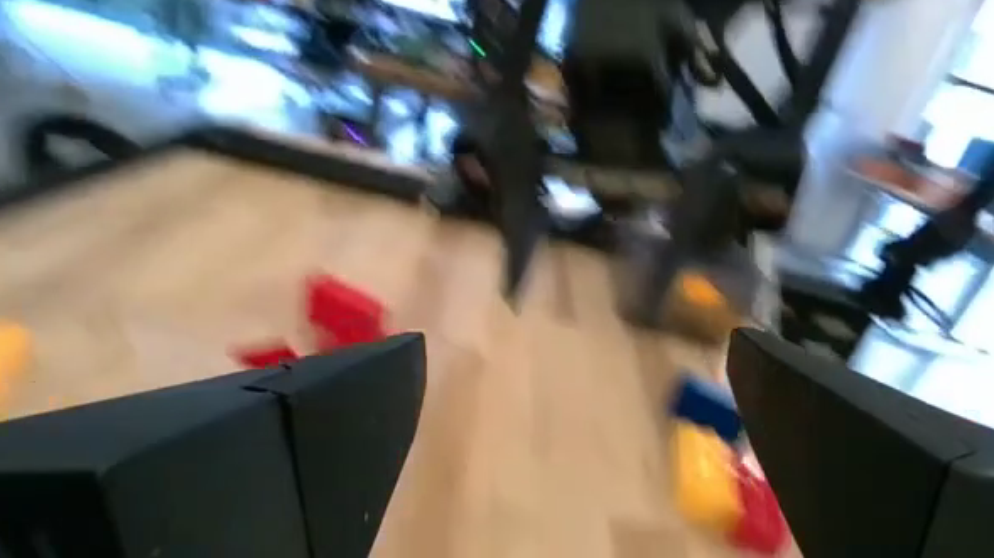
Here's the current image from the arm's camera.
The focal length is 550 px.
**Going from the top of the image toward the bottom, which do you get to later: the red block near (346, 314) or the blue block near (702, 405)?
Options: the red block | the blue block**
the blue block

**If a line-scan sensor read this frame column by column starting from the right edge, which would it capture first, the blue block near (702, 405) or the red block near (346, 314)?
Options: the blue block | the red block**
the blue block

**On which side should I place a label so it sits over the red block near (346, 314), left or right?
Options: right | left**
left

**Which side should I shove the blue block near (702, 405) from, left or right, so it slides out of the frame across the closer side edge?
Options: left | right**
left

